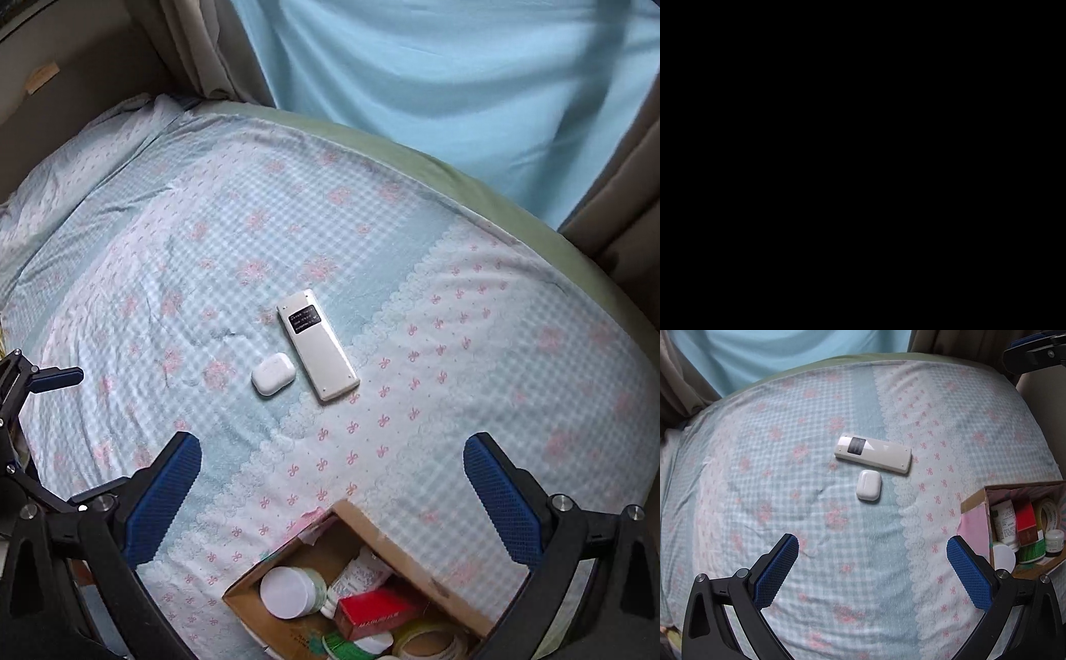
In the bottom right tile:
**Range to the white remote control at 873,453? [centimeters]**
About 34.3 centimeters from the camera.

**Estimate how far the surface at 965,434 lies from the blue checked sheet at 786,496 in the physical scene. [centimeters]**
Close to 43.0 centimeters.

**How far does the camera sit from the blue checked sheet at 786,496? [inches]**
13.6 inches, roughly.

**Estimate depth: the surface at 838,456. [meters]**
It's about 0.359 meters away.

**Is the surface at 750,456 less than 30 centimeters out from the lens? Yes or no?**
no

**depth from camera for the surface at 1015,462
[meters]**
Maybe 0.319 meters.

